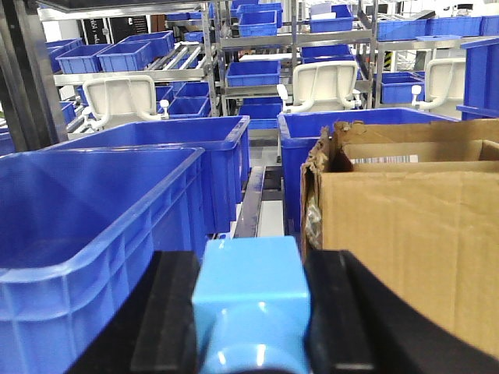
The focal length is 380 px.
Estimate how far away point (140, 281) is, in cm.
9.6
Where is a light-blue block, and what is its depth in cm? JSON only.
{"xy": [252, 295], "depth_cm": 9.2}
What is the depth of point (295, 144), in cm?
64.6
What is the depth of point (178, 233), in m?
0.478
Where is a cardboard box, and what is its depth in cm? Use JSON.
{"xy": [419, 222], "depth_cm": 31.5}
